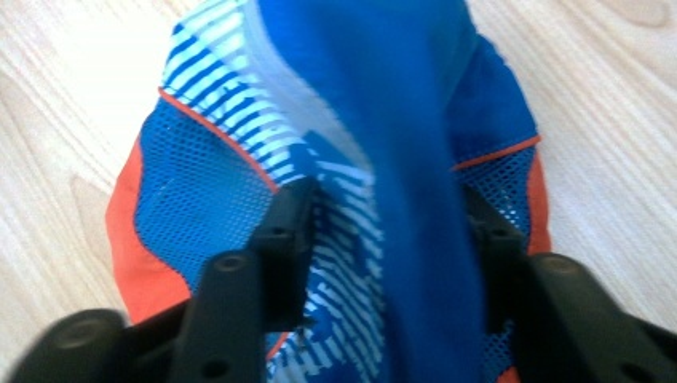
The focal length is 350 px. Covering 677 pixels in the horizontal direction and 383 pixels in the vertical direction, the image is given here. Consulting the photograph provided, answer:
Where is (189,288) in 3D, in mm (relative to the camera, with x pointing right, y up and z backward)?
(-54, -35, -126)

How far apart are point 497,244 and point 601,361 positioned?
27mm

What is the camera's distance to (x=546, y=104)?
5.27 inches

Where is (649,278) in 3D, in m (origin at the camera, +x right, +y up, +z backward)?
(0.119, -0.034, -0.132)

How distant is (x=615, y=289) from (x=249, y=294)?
14.4 centimetres

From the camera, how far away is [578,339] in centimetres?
5.2

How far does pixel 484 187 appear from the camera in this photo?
10.7cm

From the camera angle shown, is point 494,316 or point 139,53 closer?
point 494,316

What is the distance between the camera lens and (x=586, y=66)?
13.3 centimetres

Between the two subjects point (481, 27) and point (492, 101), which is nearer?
point (492, 101)

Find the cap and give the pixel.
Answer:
(360, 104)

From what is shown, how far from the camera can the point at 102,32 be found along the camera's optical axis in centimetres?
14.8

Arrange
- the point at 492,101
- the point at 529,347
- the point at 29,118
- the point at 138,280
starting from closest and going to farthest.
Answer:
the point at 529,347 < the point at 492,101 < the point at 138,280 < the point at 29,118

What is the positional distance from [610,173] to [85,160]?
215 mm

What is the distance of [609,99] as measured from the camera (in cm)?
13.2

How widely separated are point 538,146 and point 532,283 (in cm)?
8.6

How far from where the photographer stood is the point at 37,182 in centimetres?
15.1

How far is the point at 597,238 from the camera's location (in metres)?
0.133
